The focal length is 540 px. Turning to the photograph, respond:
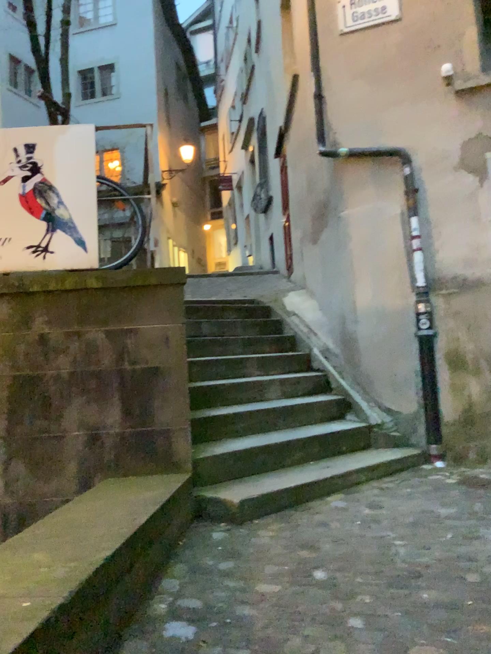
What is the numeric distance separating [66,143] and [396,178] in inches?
100

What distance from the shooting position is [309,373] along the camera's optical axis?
467cm

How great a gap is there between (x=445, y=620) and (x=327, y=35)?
4.42m

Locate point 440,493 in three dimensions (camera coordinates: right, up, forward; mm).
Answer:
(1146, -1017, 3156)

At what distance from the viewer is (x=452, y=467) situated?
143 inches

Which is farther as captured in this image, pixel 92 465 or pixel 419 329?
pixel 419 329

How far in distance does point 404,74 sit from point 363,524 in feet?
11.5

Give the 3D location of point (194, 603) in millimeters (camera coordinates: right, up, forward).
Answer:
(-193, -1091, 2072)

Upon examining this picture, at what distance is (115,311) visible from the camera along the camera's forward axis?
312 cm

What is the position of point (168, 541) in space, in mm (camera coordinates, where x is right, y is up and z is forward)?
(-360, -1057, 2562)

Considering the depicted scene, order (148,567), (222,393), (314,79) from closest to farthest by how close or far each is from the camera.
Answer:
(148,567) → (222,393) → (314,79)

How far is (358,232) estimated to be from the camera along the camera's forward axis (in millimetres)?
4484

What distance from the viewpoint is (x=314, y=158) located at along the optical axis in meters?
4.90

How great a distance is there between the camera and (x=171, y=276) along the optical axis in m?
3.15

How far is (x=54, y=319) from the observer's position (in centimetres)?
313

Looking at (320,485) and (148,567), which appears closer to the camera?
(148,567)

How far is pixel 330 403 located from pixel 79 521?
243 centimetres

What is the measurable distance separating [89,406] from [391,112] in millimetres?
3298

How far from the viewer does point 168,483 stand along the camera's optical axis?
2738 millimetres

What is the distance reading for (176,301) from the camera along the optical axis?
3.15 metres

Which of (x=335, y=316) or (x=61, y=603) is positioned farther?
(x=335, y=316)

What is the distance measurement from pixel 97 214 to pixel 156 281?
61cm

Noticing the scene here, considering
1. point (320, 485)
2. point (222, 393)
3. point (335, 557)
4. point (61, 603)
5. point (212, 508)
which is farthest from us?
point (222, 393)
